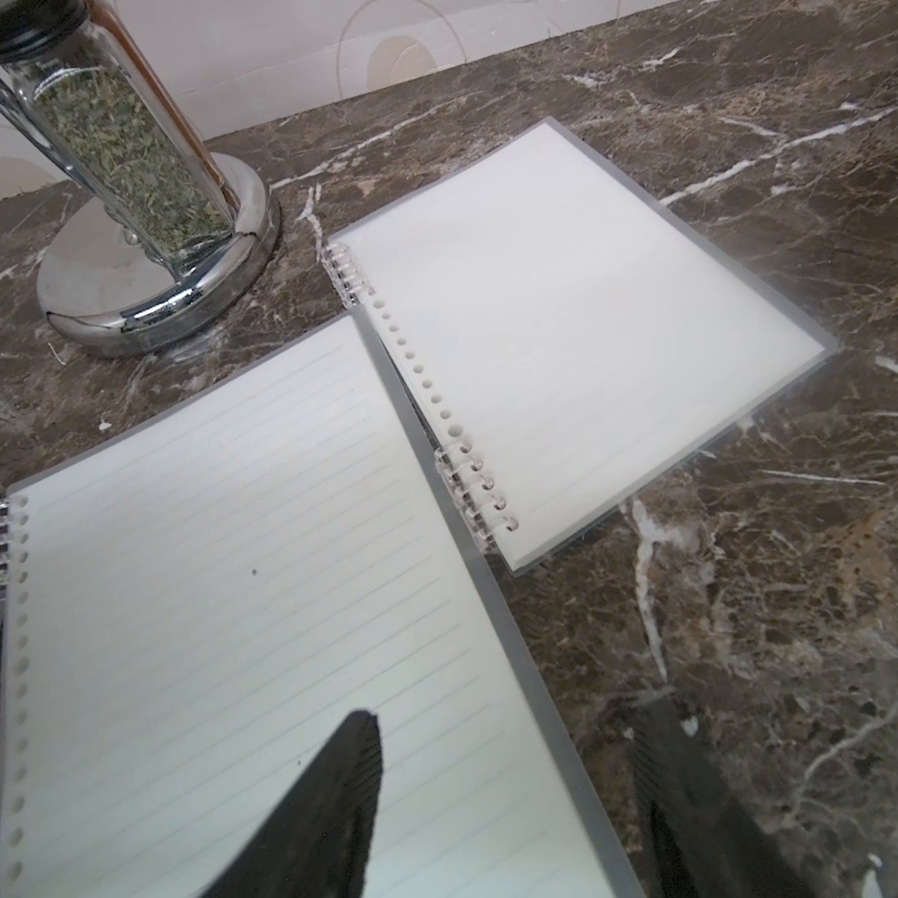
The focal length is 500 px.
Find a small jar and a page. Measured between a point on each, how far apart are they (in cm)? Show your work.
Small jar: pixel (82, 79), depth ≈ 20.7 cm
Page: pixel (581, 344), depth ≈ 22.5 cm
Difference across the image ≈ 23.1 cm
Depth difference = 22.5 - 20.7 = 1.8 cm
Distance = sqrt(difference across the image^2 + depth difference^2) = sqrt(23.1^2 + 1.8^2) = 23.2 cm
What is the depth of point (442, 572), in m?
0.188
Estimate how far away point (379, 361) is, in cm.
24.1
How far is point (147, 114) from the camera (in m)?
0.226
